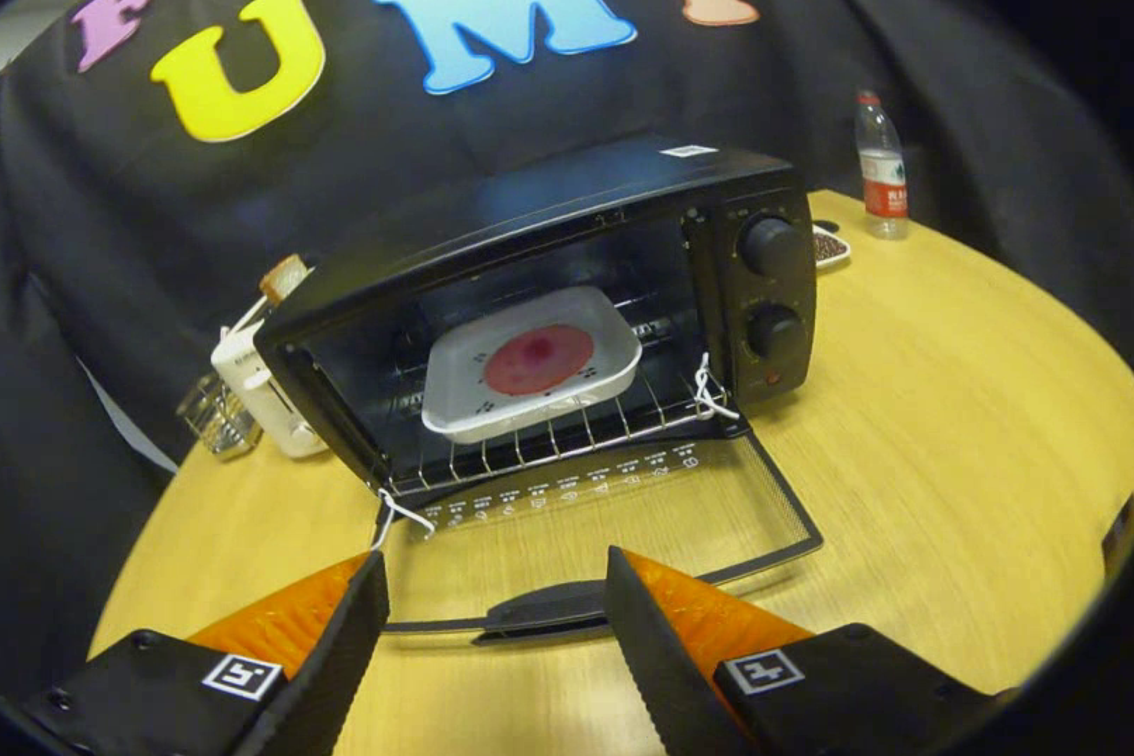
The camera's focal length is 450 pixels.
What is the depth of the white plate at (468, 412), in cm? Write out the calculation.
True size ≈ 15.8 cm
Edges: (423, 400), (632, 328)
Size in the image = √((632 − 423)² + (400 − 328)²) = 221 px
Distance from the camera = focal length × true size ÷ size in the image = 450 × 15.8 ÷ 221 = 32.2 cm
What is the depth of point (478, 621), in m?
0.19
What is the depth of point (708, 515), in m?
0.24
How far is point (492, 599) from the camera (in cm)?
23.1
